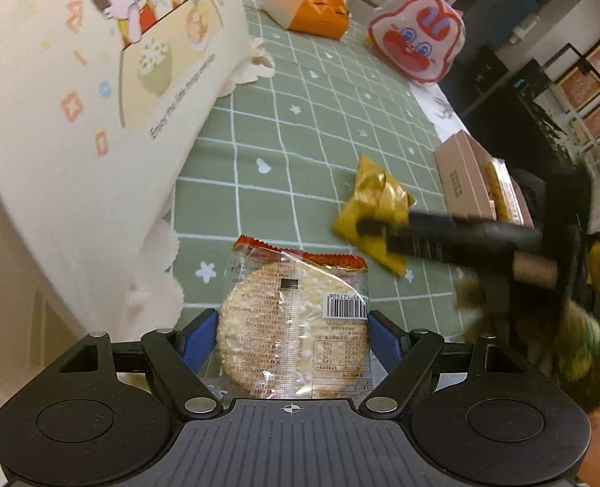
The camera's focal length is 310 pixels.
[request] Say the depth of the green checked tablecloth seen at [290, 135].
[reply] roughly 0.308 meters
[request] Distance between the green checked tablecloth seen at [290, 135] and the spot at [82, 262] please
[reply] roughly 0.246 meters
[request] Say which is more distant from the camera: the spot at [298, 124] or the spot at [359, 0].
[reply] the spot at [359, 0]
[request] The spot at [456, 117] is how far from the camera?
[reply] roughly 0.632 meters
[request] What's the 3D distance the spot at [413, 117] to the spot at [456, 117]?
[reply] roughly 0.229 meters
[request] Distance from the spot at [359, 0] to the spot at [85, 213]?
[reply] roughly 1.541 meters
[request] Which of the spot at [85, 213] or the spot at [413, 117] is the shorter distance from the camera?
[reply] the spot at [85, 213]
